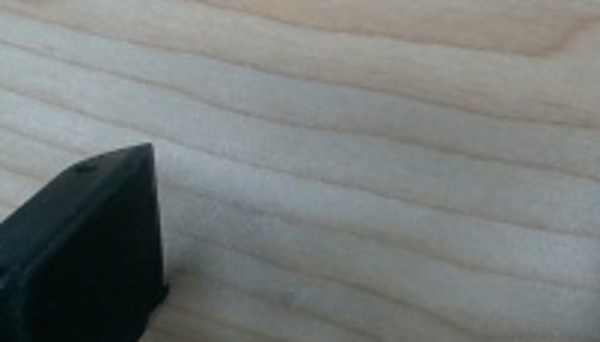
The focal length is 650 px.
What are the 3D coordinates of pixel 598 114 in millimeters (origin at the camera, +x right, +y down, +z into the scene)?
(54, -10, 112)

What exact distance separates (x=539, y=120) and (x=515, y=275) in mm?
30

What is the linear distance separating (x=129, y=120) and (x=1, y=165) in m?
0.02

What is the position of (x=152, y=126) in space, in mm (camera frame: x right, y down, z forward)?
(-26, -8, 118)

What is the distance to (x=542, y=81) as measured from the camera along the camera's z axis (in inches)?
4.58

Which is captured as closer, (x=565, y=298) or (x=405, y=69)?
(x=565, y=298)

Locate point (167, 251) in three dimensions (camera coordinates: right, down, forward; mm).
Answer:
(-21, 13, 108)

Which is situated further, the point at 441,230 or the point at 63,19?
the point at 63,19

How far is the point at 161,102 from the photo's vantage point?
0.12 meters

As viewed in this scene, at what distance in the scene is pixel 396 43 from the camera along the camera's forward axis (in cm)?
12.2

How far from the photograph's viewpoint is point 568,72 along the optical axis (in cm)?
11.7

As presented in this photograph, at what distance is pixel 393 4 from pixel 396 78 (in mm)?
18

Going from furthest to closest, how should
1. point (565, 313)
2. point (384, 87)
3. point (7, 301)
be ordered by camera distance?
point (384, 87) → point (565, 313) → point (7, 301)

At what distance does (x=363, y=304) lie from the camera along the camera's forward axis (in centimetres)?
10.1

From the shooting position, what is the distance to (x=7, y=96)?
0.405 ft

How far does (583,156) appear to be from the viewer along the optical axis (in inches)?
4.30

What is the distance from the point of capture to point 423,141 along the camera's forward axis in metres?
0.11

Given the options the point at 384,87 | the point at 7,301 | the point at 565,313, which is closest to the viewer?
the point at 7,301

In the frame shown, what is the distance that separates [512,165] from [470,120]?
1.1 cm

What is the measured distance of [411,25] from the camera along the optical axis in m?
0.12

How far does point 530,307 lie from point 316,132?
46 mm

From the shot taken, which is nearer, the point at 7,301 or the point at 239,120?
the point at 7,301
